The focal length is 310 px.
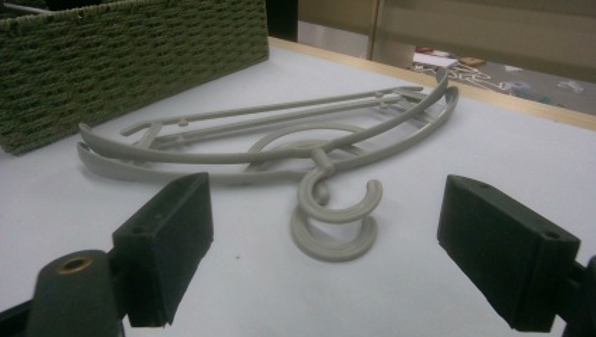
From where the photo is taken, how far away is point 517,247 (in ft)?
0.234

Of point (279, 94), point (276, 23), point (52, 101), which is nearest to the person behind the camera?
point (52, 101)

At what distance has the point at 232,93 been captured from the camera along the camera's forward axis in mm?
416

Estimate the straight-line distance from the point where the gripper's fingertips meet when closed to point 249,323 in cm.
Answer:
11.2

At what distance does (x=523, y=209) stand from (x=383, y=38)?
178.0cm

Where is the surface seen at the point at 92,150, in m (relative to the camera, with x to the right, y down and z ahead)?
(-0.196, -0.017, 0.290)

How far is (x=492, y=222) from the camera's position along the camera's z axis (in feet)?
0.257

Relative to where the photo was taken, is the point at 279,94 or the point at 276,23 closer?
the point at 279,94

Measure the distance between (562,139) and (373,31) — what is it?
4.886 feet

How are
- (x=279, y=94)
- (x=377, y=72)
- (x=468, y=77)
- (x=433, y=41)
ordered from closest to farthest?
(x=279, y=94), (x=377, y=72), (x=433, y=41), (x=468, y=77)

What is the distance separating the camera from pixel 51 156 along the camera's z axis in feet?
1.016

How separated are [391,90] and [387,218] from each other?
0.218 meters

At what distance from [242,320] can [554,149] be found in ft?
1.095

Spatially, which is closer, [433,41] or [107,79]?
[107,79]

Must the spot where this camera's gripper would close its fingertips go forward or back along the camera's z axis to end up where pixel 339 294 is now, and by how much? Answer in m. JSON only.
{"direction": "forward", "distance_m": 0.078}

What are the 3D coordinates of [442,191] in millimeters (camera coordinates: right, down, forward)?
(124, 20, 261)

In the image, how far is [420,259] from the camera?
8.21 inches

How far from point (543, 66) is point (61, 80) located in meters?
1.631

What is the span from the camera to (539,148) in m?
0.307

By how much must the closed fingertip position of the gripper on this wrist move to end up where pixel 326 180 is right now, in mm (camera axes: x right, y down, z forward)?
(17, 4, 162)

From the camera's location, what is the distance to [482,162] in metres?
0.290

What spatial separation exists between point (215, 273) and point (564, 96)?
236.6 centimetres

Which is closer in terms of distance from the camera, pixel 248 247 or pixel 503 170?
pixel 248 247

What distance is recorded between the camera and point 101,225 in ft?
0.782

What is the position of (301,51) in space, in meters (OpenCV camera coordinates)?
(0.007, -0.211, 0.550)

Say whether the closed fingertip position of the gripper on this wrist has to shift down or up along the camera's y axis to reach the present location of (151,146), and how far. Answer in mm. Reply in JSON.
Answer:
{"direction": "up", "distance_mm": 29}

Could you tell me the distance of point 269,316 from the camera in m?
0.180
